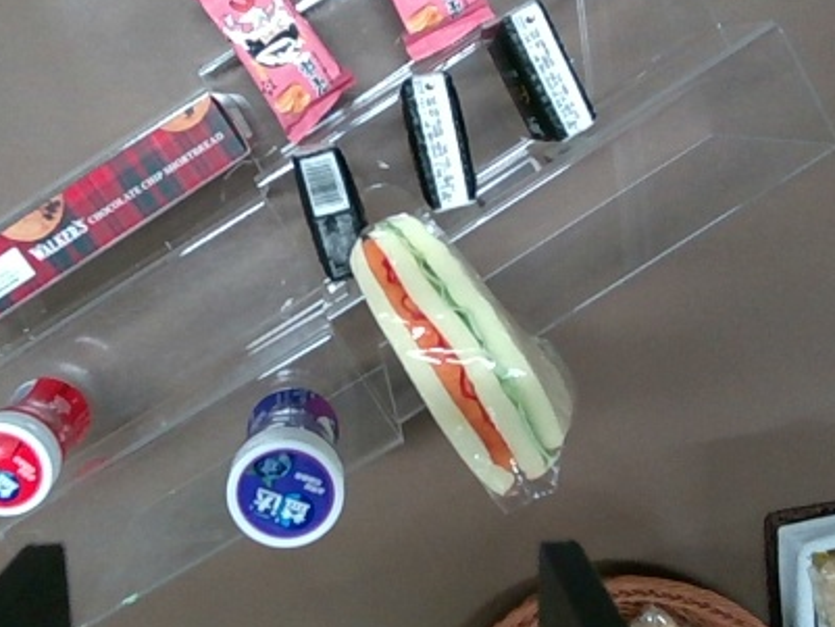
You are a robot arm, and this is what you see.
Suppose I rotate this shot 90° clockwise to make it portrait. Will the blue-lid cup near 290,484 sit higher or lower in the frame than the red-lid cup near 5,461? Lower.
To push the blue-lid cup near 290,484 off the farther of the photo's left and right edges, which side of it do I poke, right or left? Left.
